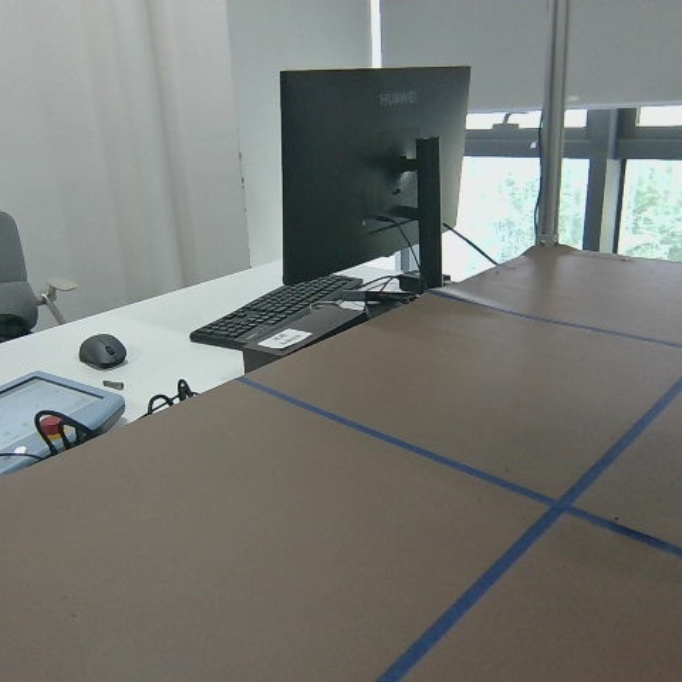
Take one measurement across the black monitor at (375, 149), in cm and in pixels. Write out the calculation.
Actual size ~ 30.4 cm
Opposite edges: (375, 68), (375, 257)
Apparent size = 257 - 68 = 189 px
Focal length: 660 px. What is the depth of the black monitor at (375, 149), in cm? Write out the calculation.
Depth = focal length * actual size / apparent size = 660 * 30.4 / 189 = 106.2 cm
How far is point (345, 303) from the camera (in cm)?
123.5
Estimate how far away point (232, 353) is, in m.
1.143
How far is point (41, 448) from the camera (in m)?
0.807
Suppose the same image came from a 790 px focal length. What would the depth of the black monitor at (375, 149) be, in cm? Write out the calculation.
Depth = focal length * actual size / apparent size = 790 * 30.4 / 189 = 127.1 cm
